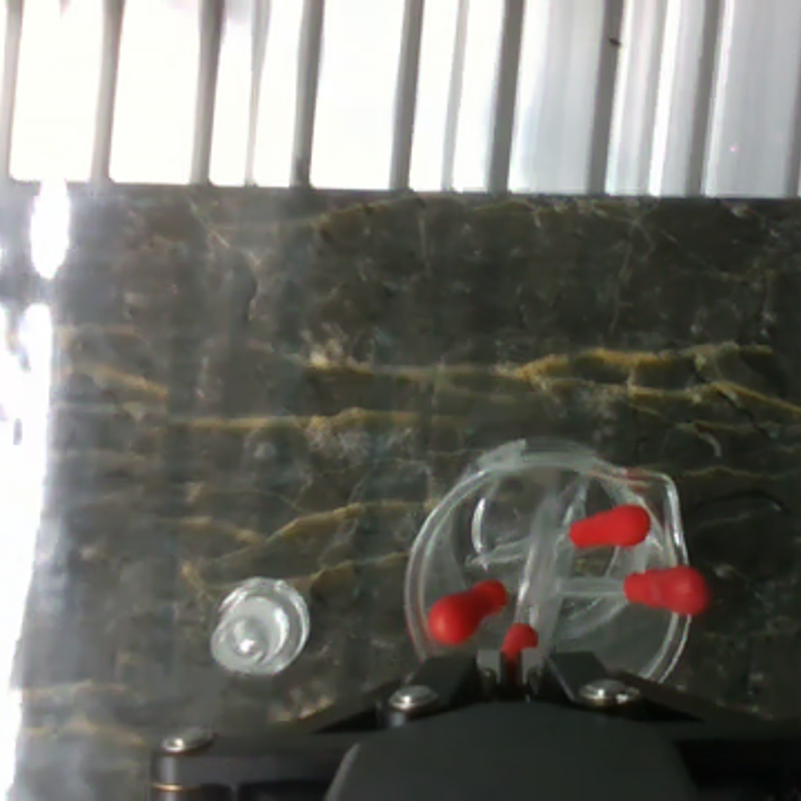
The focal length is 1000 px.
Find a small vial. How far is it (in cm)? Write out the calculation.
Pixel: (261, 633)
Edge pixels: (260, 579), (260, 675)
Apparent size = 675 - 579 = 96 px
True size ~ 3.7 cm
Depth = focal length * true size / apparent size = 1000 * 3.7 / 96 = 38.5 cm
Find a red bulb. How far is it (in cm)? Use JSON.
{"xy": [459, 612], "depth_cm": 29.6}
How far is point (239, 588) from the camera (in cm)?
40.5
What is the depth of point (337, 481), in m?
0.403
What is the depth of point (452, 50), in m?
0.400
